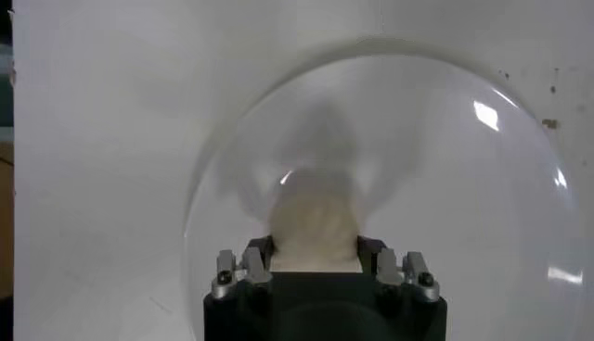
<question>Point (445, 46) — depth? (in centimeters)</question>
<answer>25.5 centimeters</answer>
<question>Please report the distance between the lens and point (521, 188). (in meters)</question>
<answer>0.256 meters</answer>
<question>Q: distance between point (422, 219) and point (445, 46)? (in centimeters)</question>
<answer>14.5 centimeters</answer>
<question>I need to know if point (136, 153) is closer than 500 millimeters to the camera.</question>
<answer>Yep</answer>
